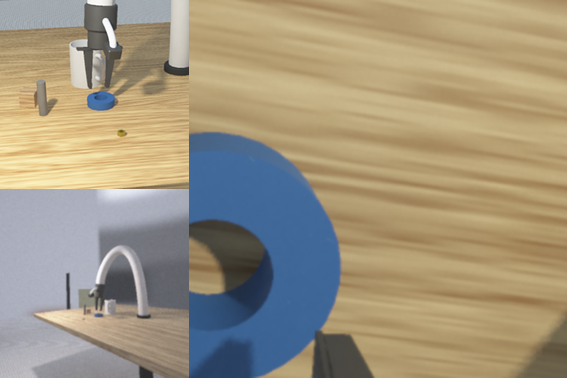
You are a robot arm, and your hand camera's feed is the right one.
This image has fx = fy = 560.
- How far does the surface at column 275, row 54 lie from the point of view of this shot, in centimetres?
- I'd say 14.3 centimetres.
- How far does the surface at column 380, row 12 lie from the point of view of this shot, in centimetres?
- I'd say 14.8 centimetres.
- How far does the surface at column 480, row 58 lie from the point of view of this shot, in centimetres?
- I'd say 16.1 centimetres.
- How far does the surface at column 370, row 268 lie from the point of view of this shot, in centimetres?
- I'd say 17.3 centimetres.
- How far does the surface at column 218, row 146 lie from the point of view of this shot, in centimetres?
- I'd say 13.2 centimetres.
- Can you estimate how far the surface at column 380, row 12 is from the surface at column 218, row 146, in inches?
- Estimated: 2.2 inches.
